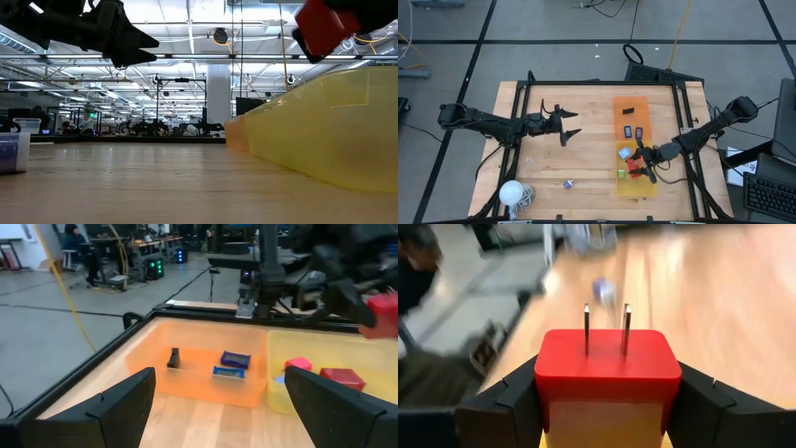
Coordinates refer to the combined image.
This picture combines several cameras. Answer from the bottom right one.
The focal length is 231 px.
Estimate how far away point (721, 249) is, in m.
0.44
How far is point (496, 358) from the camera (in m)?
0.35
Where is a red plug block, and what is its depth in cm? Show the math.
Position in the image: (608, 361)
Edge pixels: (535, 377), (680, 377)
Size in the image = 680 − 535 = 145 px
Physical size ≈ 4.5 cm
Distance = focal length × physical size ÷ size in the image = 231 × 4.5 ÷ 145 = 7.2 cm
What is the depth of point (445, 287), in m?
2.55
